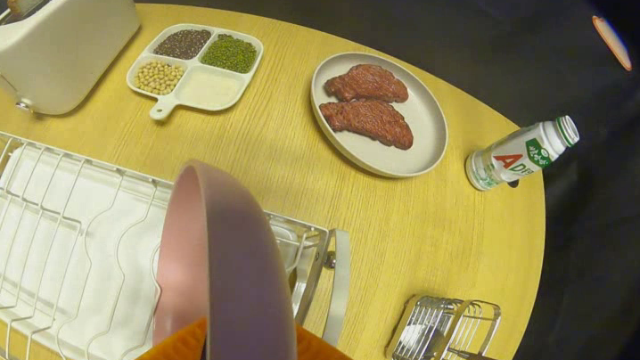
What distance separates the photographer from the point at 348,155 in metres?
0.323

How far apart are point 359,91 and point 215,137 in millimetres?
193

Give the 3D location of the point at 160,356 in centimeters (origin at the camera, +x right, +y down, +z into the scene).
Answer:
(-5.4, 7.5, 7.6)

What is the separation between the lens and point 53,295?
0.601 ft

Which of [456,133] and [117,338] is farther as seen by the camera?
[456,133]

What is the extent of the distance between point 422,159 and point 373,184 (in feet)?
0.279

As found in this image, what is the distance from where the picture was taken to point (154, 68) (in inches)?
12.25

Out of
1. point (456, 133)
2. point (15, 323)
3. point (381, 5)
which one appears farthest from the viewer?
point (456, 133)

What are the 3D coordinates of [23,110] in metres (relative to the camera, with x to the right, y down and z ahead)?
(-0.404, -0.135, 0.242)

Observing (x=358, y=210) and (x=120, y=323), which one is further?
(x=358, y=210)

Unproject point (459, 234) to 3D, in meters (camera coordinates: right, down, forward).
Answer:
(0.193, 0.077, 0.359)

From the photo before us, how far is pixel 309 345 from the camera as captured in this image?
0.099 m

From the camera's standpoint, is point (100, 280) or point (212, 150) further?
point (212, 150)

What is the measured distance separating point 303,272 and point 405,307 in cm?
13.7

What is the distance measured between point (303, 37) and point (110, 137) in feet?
1.068

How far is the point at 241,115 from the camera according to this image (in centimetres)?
32.9

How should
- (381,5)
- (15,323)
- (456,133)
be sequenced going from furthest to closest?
(456,133)
(381,5)
(15,323)

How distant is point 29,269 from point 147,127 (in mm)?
239

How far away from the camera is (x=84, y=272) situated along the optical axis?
0.682 ft

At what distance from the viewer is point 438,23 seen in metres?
0.374

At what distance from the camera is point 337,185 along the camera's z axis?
328 mm

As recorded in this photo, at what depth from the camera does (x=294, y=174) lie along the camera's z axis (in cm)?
31.8

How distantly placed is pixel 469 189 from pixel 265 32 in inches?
15.68
